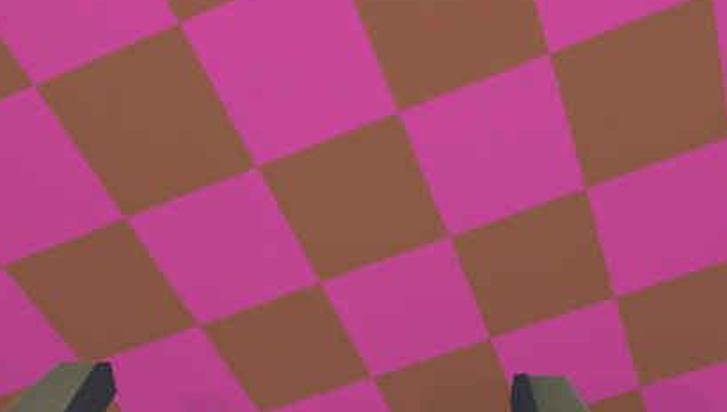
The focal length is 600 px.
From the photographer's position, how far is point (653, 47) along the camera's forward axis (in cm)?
8.6

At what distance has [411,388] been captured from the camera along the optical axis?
0.384 ft

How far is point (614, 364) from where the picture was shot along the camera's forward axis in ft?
0.376

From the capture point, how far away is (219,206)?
9.9 centimetres

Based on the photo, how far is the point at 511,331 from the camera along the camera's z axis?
4.36 inches

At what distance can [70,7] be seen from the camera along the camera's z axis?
8.5 cm
